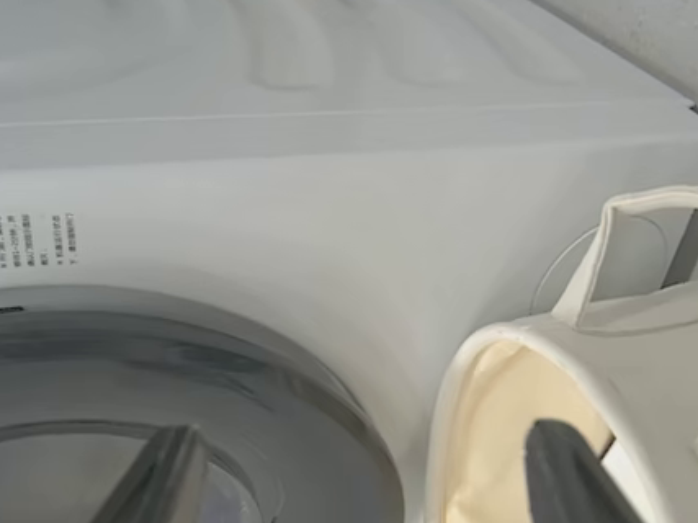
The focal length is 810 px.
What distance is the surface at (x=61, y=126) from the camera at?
0.454 m
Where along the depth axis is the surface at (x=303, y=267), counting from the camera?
0.470 m
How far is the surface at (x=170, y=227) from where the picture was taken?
0.436 m
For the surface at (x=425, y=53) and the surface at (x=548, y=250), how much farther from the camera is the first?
0.088 m
